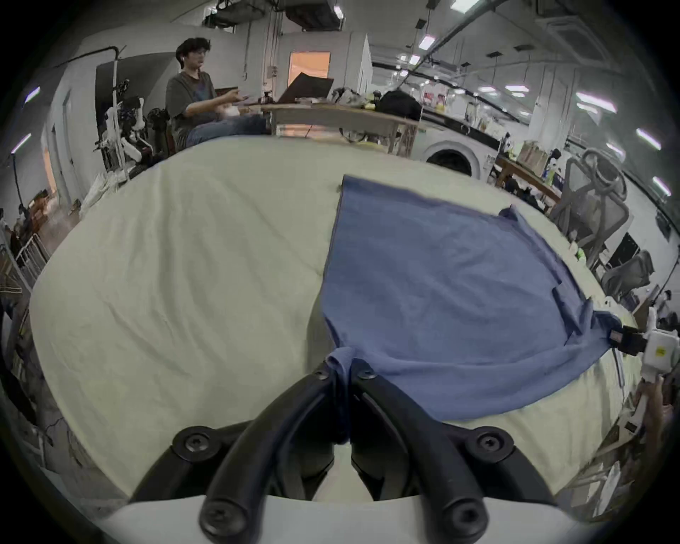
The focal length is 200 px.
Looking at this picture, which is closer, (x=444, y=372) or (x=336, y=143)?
(x=444, y=372)

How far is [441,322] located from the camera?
0.195m

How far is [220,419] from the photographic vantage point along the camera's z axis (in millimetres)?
107

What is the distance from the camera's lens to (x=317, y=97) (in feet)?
3.113

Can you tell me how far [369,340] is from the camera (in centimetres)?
17.1

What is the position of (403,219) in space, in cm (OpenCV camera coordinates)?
(10.7, -9.2, 32.6)

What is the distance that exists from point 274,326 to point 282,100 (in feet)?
3.616

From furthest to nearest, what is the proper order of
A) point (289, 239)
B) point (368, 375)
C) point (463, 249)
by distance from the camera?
point (463, 249), point (289, 239), point (368, 375)

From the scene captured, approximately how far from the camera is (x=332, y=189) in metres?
0.369

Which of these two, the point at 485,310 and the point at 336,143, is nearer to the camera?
the point at 485,310

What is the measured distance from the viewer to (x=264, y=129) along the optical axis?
978mm

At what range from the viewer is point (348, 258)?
0.241m

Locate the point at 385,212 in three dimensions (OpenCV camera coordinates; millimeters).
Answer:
(77, -104, 332)

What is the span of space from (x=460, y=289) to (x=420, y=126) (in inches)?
45.25

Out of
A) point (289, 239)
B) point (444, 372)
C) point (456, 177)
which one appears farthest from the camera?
point (456, 177)

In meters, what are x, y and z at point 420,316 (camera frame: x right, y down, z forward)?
(0.084, 0.046, 0.197)

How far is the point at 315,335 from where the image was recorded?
170 mm

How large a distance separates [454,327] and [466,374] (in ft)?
0.183

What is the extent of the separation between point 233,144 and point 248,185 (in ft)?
1.650

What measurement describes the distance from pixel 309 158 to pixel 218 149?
372mm

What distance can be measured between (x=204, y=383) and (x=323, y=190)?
0.354 m

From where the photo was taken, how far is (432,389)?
0.466ft

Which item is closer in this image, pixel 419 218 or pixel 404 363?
pixel 404 363
